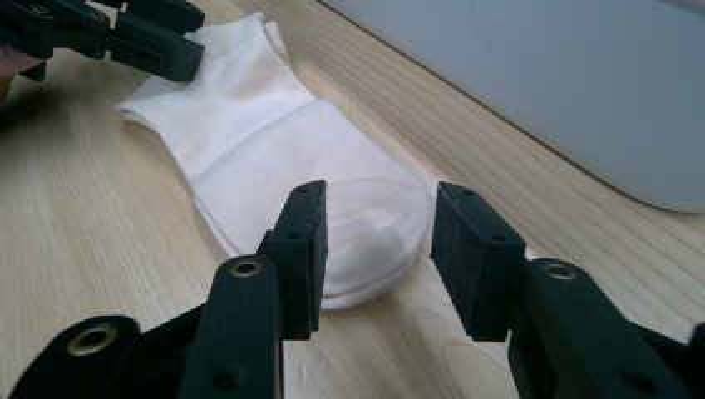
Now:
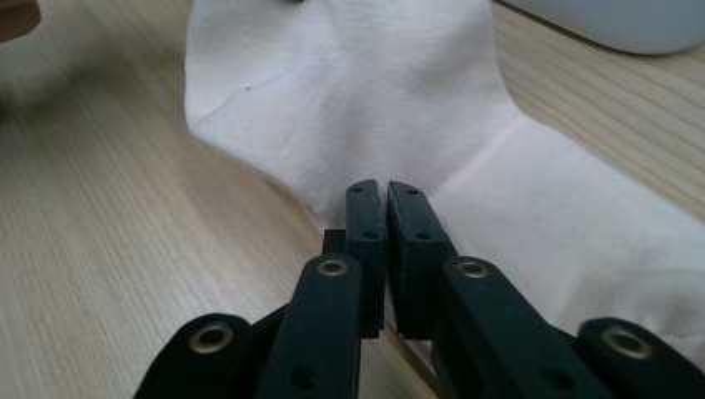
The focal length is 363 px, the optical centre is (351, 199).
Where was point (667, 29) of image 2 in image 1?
[697, 199]
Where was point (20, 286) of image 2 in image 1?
out of view
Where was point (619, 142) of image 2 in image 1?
[649, 313]
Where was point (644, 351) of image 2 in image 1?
on the gripper
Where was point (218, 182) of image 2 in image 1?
hidden
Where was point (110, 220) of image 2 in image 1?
hidden
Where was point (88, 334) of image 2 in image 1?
out of view
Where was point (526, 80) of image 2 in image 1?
[553, 229]
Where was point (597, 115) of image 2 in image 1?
[626, 278]
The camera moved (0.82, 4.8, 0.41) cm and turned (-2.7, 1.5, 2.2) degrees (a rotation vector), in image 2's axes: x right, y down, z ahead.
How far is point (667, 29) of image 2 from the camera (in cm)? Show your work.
Same point in image 1: (697, 199)
Lens distortion: small
With the camera's turn undone = (697, 199) rotated by (2.7, -1.5, -2.2) degrees = (679, 169)
Shift in y = 169 - 29 = 140 px
Pixels from centre = 169 - 199 = -30 px
Depth = (focal length * move down - pixels from centre * move ahead) / shift = (363 * 4.8 - (-30) * 0.41) / 140 = (1742.4 - (-12.3)) / 140 = 1754.7 / 140 = 12.5 cm
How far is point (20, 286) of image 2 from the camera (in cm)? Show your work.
Same point in image 1: out of view, so can't triangulate
Estimated depth ~ 12.1 cm
